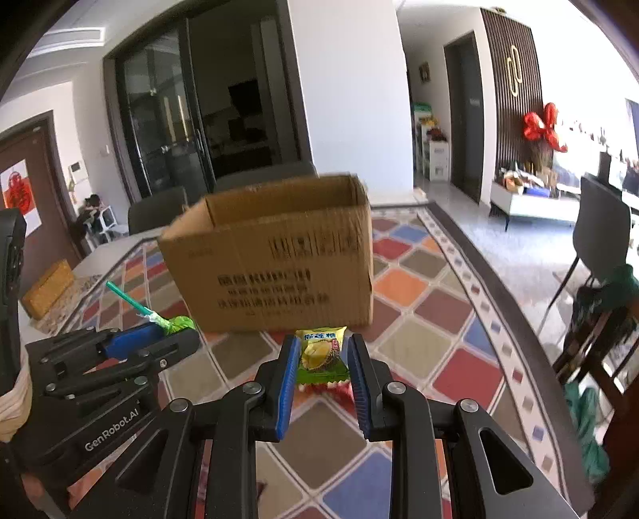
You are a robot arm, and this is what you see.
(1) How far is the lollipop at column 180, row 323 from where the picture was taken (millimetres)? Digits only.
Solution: 142
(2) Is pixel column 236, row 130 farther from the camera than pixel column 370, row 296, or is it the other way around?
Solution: pixel column 236, row 130
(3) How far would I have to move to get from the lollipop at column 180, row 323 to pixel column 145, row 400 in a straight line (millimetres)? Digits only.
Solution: 80
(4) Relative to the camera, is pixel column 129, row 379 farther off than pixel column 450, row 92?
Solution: no
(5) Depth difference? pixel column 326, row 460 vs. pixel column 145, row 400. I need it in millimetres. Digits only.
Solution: 100
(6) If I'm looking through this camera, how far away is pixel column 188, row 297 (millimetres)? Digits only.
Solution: 268
